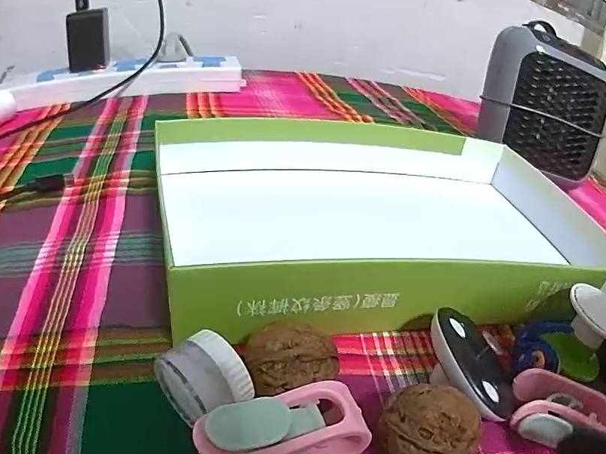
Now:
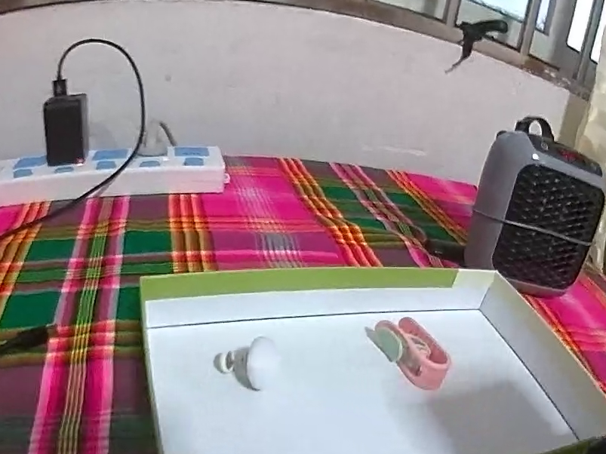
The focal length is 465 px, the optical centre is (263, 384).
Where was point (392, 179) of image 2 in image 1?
[408, 93]
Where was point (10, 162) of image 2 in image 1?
[33, 74]
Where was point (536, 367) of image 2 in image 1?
[549, 230]
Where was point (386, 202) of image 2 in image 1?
[400, 107]
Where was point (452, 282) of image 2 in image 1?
[462, 150]
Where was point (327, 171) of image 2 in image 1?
[343, 83]
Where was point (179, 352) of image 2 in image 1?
[191, 184]
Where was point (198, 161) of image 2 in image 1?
[216, 65]
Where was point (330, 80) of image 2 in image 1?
[345, 4]
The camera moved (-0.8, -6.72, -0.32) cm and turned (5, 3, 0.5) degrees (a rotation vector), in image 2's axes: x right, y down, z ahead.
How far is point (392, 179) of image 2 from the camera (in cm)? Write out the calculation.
In image 1: (408, 93)
Lens distortion: too large to triangulate
Depth ≈ 51.2 cm
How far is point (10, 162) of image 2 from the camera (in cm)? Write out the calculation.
In image 1: (33, 74)
Lens distortion: too large to triangulate
Depth ≈ 37.9 cm
